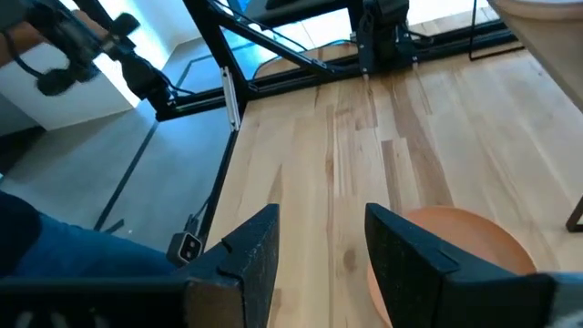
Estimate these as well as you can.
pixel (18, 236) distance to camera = 0.6 m.
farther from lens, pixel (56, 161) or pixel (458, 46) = Pixel (56, 161).
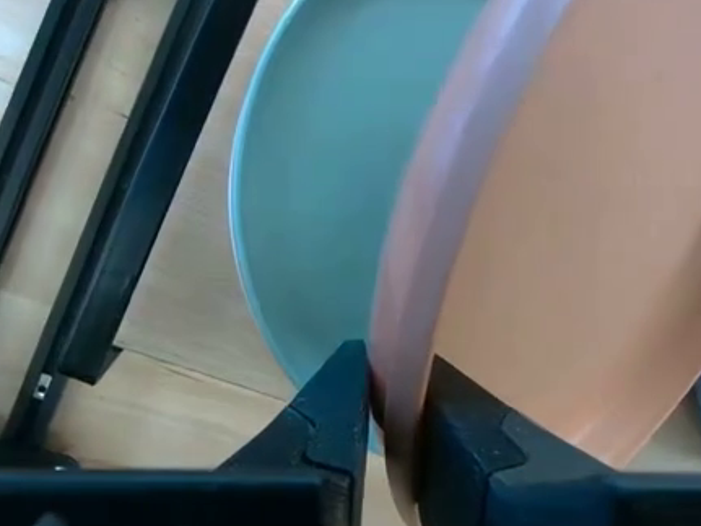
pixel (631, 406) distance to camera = 0.2 m.
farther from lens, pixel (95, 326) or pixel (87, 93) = Pixel (87, 93).
